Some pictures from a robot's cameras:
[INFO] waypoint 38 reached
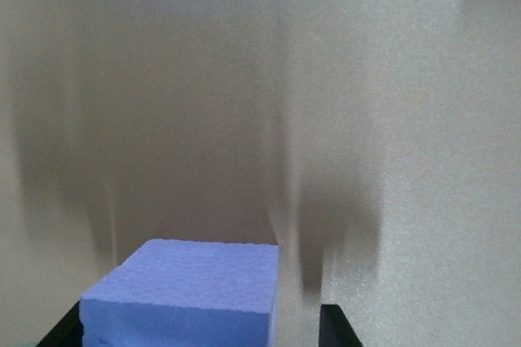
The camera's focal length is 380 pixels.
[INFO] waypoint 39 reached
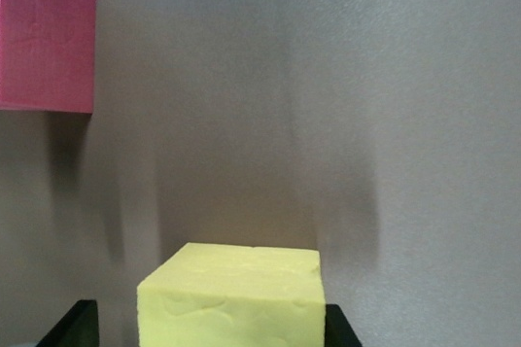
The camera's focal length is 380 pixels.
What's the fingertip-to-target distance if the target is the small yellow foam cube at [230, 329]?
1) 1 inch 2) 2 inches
2)
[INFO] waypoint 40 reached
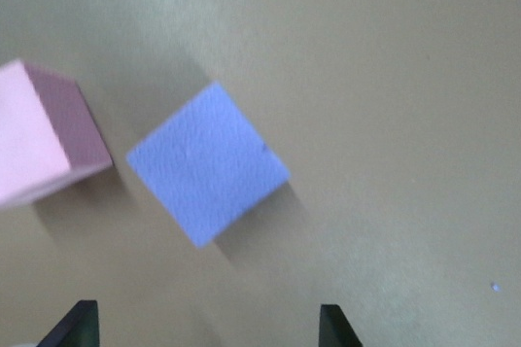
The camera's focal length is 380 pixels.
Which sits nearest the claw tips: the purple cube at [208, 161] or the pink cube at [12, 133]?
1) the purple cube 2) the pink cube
1)
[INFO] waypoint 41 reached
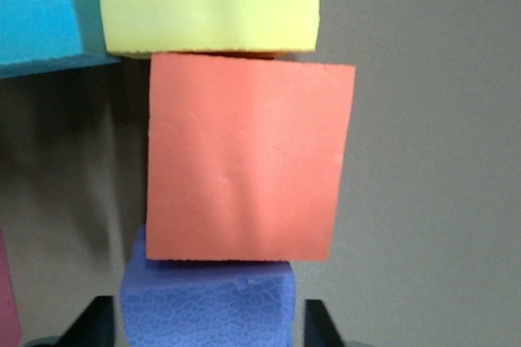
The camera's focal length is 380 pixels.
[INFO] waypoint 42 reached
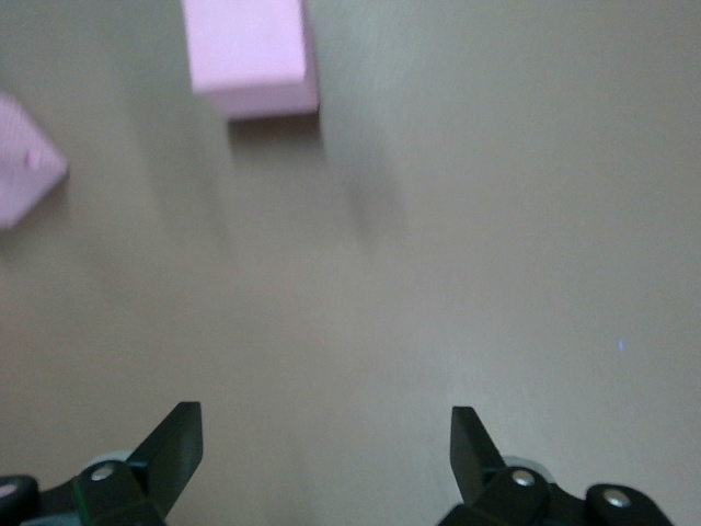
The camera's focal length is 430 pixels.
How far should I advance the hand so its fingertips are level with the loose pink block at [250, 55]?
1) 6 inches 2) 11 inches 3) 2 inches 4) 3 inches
4)
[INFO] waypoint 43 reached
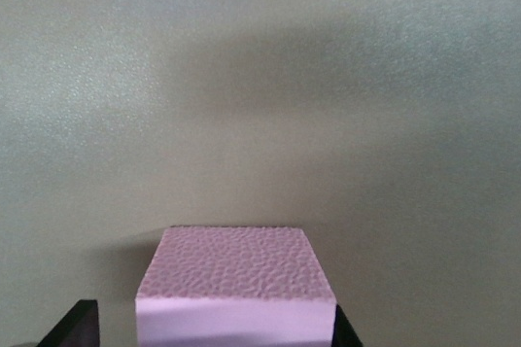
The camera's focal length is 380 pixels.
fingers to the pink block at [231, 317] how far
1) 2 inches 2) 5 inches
1)
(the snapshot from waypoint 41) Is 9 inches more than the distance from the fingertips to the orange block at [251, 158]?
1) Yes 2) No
1)
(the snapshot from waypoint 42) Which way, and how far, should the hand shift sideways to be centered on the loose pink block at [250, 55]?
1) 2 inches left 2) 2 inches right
1)
